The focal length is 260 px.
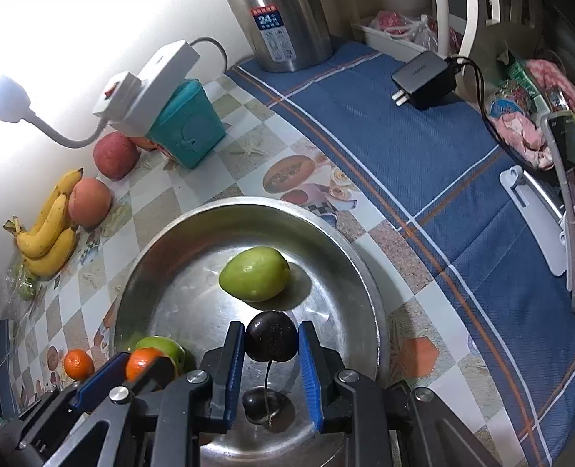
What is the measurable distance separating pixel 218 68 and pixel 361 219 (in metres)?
0.381

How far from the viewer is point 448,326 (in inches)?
5.87

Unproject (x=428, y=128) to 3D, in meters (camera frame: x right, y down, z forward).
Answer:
(0.151, -0.115, 0.228)

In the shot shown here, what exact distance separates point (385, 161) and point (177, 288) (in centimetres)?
23.0

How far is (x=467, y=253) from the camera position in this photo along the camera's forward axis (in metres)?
0.167

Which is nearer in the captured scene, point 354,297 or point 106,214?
point 354,297

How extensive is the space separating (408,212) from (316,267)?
0.298 ft

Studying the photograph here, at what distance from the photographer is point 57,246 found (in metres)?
0.286

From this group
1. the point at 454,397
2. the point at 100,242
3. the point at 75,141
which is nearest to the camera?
the point at 454,397

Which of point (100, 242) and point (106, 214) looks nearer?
point (100, 242)

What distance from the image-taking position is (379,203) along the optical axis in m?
0.206

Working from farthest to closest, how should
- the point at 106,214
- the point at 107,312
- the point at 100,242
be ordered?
the point at 106,214 > the point at 100,242 > the point at 107,312

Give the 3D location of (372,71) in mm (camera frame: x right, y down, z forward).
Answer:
(122, -230, 292)

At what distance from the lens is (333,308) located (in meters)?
0.178

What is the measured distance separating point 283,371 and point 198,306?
0.310 feet

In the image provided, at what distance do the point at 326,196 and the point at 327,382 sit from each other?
170mm

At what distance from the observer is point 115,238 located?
0.280 meters

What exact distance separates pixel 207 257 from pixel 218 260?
12 mm

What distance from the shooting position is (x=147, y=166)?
0.329 m

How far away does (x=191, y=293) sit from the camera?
217 mm

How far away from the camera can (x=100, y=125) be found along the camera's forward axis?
0.176m

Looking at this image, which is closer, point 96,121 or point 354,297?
point 354,297

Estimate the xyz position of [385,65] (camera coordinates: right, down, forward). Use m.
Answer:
(0.144, -0.247, 0.293)
